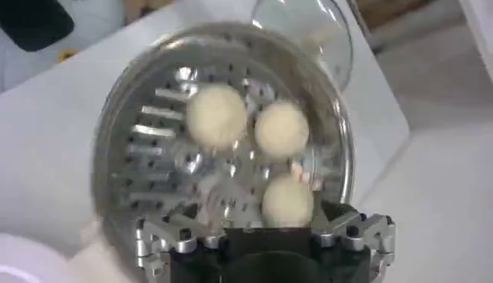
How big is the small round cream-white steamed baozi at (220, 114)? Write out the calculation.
Real span ~ 7.1 cm
Edges: (189, 130), (244, 103)
Span in pixels = sqrt((244 - 189)**2 + (130 - 103)**2) = 61 px
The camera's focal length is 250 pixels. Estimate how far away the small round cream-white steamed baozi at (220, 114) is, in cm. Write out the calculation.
Depth = focal length * real span / span in pixels = 250 * 7.1 / 61 = 29.1 cm
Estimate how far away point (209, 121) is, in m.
0.28
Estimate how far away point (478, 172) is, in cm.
50.8
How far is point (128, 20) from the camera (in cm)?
100.4
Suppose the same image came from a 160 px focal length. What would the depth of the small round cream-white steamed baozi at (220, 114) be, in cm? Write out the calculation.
Depth = focal length * real span / span in pixels = 160 * 7.1 / 61 = 18.6 cm
